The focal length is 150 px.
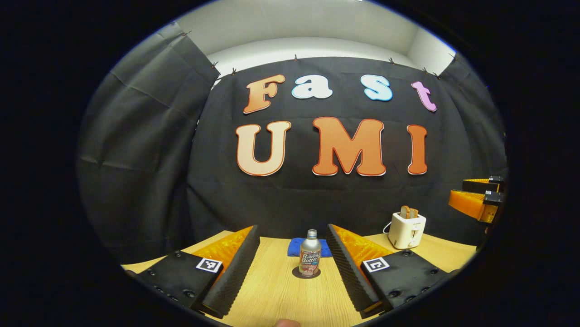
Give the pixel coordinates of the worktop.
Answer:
(276, 290)

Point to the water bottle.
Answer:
[310, 260]

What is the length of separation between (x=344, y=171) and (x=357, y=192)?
132 millimetres

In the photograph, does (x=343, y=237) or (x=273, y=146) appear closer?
(x=343, y=237)

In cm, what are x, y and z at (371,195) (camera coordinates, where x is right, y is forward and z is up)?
(39.4, 60.9, -16.4)

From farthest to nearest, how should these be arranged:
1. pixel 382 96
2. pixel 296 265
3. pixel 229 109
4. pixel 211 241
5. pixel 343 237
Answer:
pixel 229 109, pixel 382 96, pixel 211 241, pixel 296 265, pixel 343 237

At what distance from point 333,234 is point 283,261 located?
45.6 cm

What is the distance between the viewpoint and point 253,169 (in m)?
0.711

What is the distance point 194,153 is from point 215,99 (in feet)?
1.696

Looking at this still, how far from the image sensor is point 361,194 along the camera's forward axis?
0.615m

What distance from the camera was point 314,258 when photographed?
0.314 metres

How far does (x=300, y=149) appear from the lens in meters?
0.682

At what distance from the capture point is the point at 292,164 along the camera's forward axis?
677 mm

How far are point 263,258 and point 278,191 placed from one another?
353 millimetres

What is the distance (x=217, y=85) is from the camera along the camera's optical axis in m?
0.961

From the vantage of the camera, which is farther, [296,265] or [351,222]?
[351,222]

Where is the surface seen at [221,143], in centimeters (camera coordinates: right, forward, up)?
(-41.0, 79.0, 15.4)

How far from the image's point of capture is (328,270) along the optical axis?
13.70 inches

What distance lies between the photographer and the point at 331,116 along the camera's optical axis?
68.4 cm
